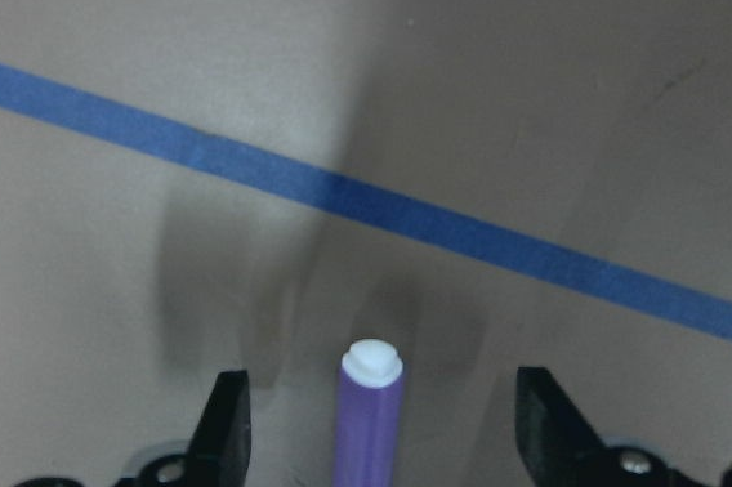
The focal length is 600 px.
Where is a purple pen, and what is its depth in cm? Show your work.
Position in the image: (370, 394)
Edges: (336, 412), (398, 416)
Size in the image = √((398 - 336)² + (416 - 412)²) = 62 px
Physical size ≈ 1.6 cm
Distance = focal length · physical size / size in the image = 600 · 1.6 / 62 = 15.5 cm
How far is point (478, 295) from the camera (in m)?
0.152
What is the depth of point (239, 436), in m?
0.133
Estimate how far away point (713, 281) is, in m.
0.151
